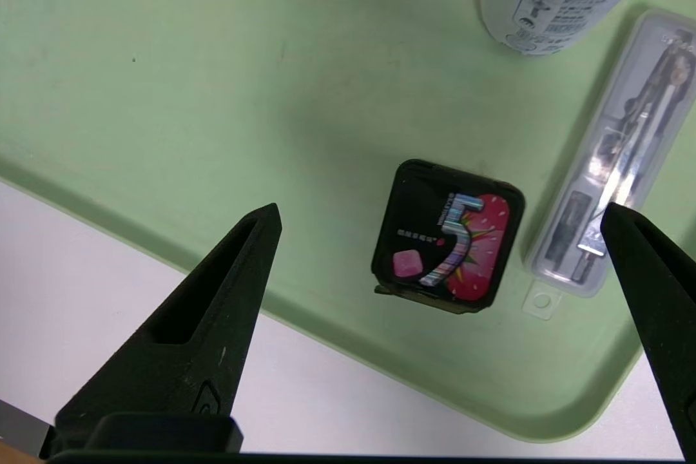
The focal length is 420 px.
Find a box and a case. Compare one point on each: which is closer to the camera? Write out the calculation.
Box: pixel (448, 235), depth: about 12.9 cm
Case: pixel (622, 151), depth: about 18.3 cm
Compare the depths: 12.9 < 18.3
Answer: box
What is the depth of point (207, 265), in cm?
9.0
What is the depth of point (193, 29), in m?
0.205
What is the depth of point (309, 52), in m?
0.201
